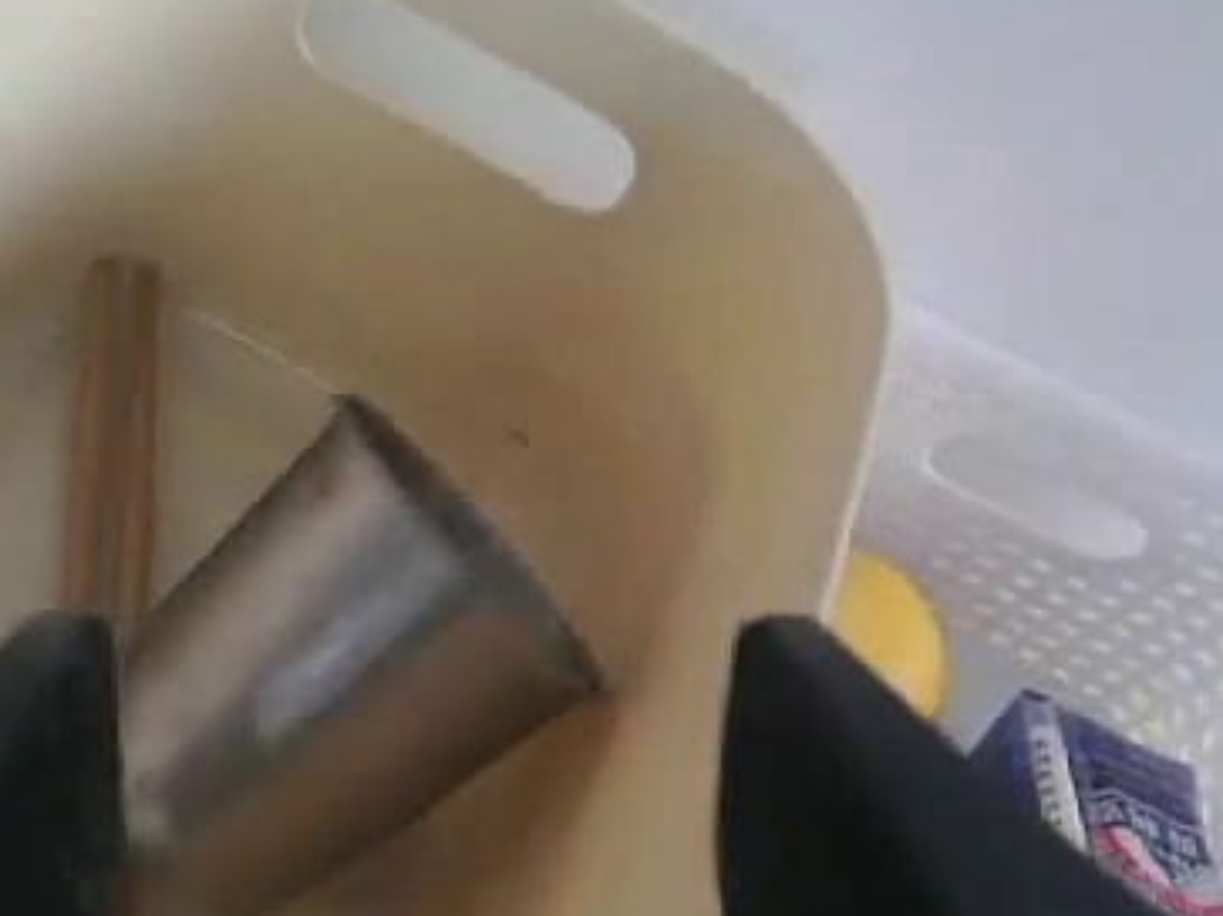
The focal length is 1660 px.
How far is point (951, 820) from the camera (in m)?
0.088
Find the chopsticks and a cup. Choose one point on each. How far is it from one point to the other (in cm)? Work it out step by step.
Chopsticks: pixel (112, 446), depth ~ 39.0 cm
Cup: pixel (338, 648), depth ~ 29.3 cm
Gap across the image ~ 6.3 cm
Depth gap = 39.0 - 29.3 = 9.7 cm
Distance = sqrt(gap across the image**2 + depth gap**2) = sqrt(6.3**2 + 9.7**2) = 11.6 cm
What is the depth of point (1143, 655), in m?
0.413
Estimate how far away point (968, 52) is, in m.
0.320
